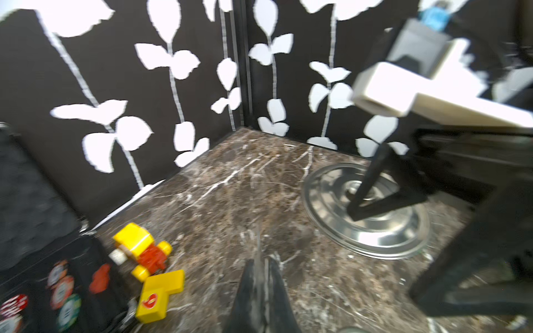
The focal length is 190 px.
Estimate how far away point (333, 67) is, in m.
0.57
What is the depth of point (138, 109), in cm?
45.1
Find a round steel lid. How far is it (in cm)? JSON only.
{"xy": [391, 235], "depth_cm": 35.6}
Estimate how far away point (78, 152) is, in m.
0.37
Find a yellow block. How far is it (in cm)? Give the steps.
Pixel: (132, 237)
Endpoints: (123, 228), (144, 250)
Size in pixels = sqrt((144 - 123)^2 + (250 - 228)^2) = 30 px
True size: about 5.3 cm
Distance = focal length * true size / size in pixels = 190 * 5.3 / 30 = 33.6 cm
